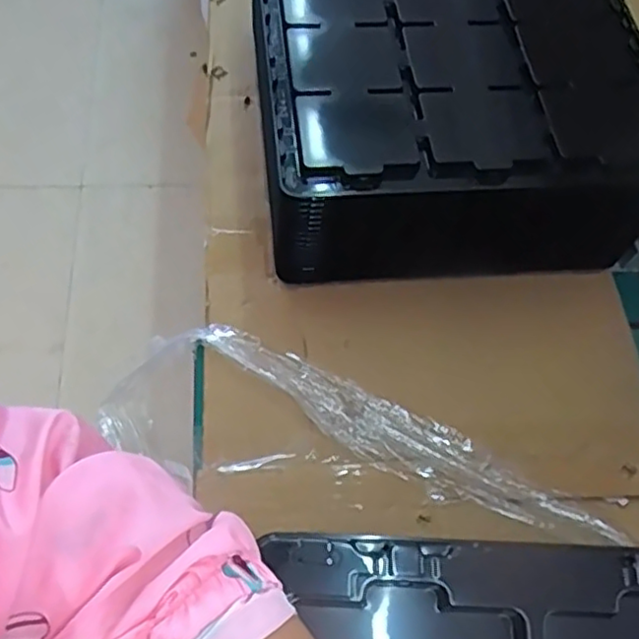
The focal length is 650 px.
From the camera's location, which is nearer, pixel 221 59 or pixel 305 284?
pixel 305 284

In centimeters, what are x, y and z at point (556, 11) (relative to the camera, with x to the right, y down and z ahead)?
(22.4, -29.2, 62.9)

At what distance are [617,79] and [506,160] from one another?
154 mm

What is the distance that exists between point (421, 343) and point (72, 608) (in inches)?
17.74

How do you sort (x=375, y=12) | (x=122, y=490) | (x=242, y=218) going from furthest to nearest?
(x=242, y=218) → (x=375, y=12) → (x=122, y=490)

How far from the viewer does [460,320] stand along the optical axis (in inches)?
25.11

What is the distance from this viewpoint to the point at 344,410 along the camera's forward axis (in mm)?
563

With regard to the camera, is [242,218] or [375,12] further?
[242,218]

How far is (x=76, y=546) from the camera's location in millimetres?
224

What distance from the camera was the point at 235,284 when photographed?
2.054 feet

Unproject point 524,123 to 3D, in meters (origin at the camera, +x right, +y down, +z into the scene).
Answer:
(0.173, -0.166, 0.560)

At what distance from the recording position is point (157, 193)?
1.587m

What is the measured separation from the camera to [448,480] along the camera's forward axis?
54.1cm

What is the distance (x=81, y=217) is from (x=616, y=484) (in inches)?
55.07

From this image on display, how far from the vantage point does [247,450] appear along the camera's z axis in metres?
0.563

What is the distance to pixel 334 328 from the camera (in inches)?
23.94

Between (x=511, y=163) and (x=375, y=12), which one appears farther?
(x=375, y=12)

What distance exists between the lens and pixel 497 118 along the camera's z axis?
1.834ft

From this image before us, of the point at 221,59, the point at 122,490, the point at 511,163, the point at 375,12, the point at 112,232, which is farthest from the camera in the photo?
the point at 112,232

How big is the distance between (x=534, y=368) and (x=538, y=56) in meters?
0.286

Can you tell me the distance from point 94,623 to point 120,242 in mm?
1499

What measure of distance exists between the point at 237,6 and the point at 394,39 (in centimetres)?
32.2

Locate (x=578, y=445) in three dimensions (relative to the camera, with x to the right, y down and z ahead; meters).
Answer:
(0.230, 0.113, 0.591)
